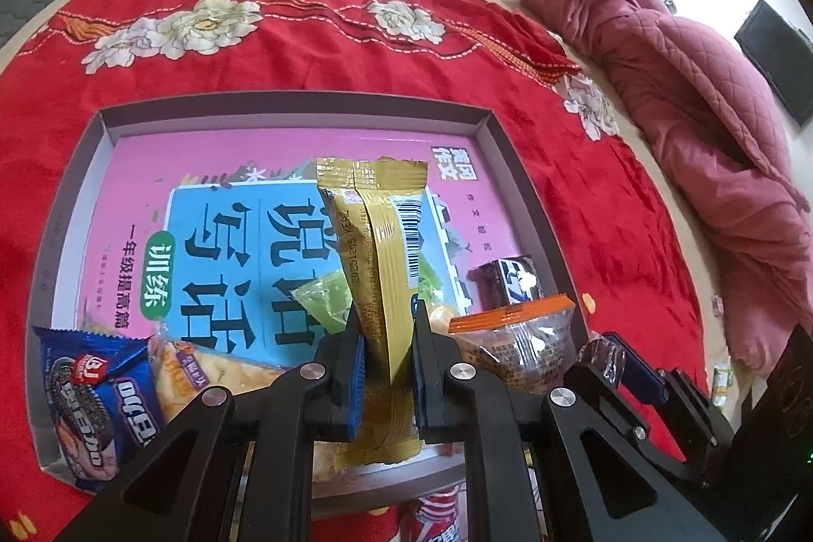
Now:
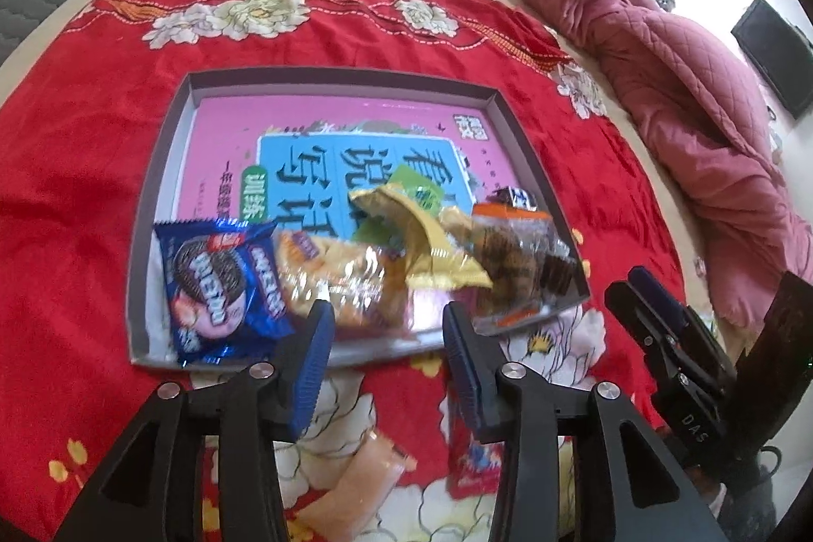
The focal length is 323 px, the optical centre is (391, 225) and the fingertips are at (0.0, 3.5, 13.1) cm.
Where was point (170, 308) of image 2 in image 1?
[57, 432]
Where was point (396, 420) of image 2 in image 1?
out of view
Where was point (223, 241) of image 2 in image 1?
[86, 371]
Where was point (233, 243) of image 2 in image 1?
[95, 375]
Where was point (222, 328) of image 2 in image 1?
[102, 472]
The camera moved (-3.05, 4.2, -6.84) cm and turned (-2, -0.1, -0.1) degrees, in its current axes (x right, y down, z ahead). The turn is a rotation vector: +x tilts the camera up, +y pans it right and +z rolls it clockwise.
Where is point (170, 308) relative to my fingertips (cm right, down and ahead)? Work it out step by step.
In image 1: (57, 432)
Lens distortion: too large to triangulate
Depth ≈ 12.3 cm
Right of the camera ≈ -10.4 cm
Down from the camera ≈ 3.9 cm
Offset = (right, down, depth) − fingertips = (-10.4, 3.9, 12.3) − (0.0, 3.5, 13.1) = (-10.4, 0.4, -0.8) cm
Would the fingertips close on that exact spot? no
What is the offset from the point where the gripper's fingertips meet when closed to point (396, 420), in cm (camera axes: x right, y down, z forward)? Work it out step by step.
In image 1: out of view, so can't triangulate
Depth ≈ 16.4 cm
Right of the camera ≈ 0.3 cm
Down from the camera ≈ 11.4 cm
Offset = (right, down, depth) − fingertips = (0.3, 11.4, 16.4) − (0.0, 3.5, 13.1) = (0.3, 7.9, 3.3) cm
Would the fingertips close on that exact spot? no
